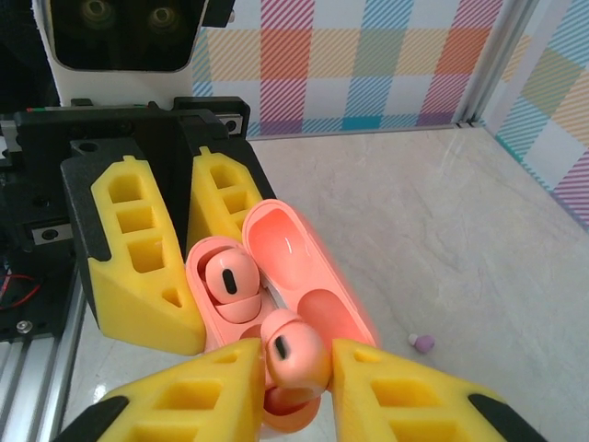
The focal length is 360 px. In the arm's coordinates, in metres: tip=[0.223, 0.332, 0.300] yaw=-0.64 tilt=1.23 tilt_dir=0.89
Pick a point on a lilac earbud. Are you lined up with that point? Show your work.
Lilac earbud: pixel (423, 343)
Where the gripper would land if it went straight down: (296, 358)
Offset right in the image ≈ 0.169 m
Offset up in the image ≈ 0.138 m
Image right, in the arm's axes = (cos(yaw), sin(yaw)) = (cos(-0.64), sin(-0.64)) = (0.802, -0.597)
Image up, in the arm's axes = (-sin(yaw), cos(yaw)) = (0.597, 0.802)
Move = offset right · image right + offset up · image up = 0.169 · (0.802, -0.597) + 0.138 · (0.597, 0.802) = (0.218, 0.010) m
Target = tip + move = (0.223, 0.332) + (0.218, 0.010) = (0.441, 0.342) m
Distance to move = √(0.218² + 0.010²) = 0.218 m
Lined up (within 0.02 m)? 0.218 ≥ 0.02, so no
